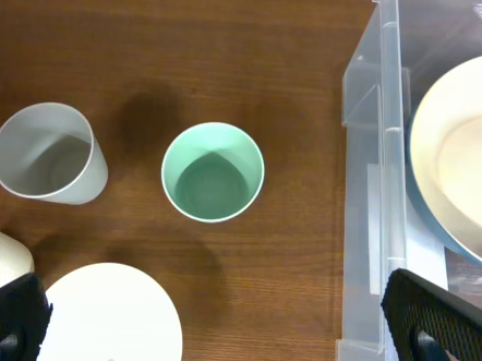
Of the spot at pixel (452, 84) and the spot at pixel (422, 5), the spot at pixel (422, 5) is higher.
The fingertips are 23.9 centimeters off the table.
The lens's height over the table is 34.0 centimeters.
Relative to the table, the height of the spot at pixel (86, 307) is 1.6 centimeters.
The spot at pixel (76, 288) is 3.6 centimeters above the table.
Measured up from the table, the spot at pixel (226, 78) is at 0.0 centimeters.
